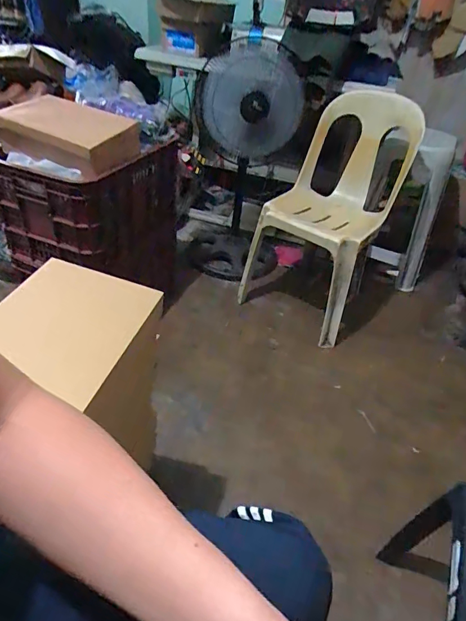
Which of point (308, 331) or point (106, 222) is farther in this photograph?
point (308, 331)

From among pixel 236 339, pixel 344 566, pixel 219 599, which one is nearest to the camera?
pixel 219 599

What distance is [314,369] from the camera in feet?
4.888

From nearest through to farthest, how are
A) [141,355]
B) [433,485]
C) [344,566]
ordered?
[344,566], [433,485], [141,355]

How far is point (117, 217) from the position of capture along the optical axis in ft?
3.469

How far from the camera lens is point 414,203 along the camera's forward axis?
1.971 m

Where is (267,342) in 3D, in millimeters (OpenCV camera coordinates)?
(129, 118, 1562)

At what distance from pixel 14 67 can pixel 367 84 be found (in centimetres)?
125.2

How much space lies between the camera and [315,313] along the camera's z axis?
5.562 ft

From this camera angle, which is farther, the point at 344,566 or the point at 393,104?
the point at 393,104

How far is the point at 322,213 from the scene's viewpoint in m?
1.565

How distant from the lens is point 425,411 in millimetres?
1351

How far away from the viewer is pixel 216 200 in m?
2.183

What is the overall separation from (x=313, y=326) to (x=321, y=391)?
0.926 ft

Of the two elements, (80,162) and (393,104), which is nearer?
(80,162)

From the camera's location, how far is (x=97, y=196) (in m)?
1.030

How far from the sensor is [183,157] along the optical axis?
1.923 meters

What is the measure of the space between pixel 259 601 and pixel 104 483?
13.0 cm

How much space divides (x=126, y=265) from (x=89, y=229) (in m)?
0.129

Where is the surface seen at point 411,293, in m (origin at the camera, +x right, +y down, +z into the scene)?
(0.758, -0.070, 1.782)

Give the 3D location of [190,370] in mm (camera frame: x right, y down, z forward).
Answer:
(-144, 206, 1428)

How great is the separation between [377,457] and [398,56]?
5.552ft

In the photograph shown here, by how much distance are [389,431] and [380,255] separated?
0.863 meters
